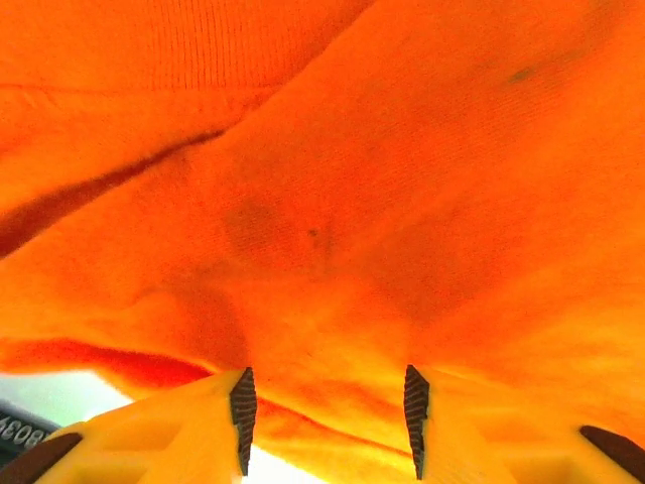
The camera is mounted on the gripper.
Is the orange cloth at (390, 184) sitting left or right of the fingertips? right
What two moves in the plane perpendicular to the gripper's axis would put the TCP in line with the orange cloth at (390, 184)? right 13 mm / up 46 mm
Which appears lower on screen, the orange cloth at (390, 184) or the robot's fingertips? the robot's fingertips
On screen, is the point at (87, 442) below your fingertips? yes
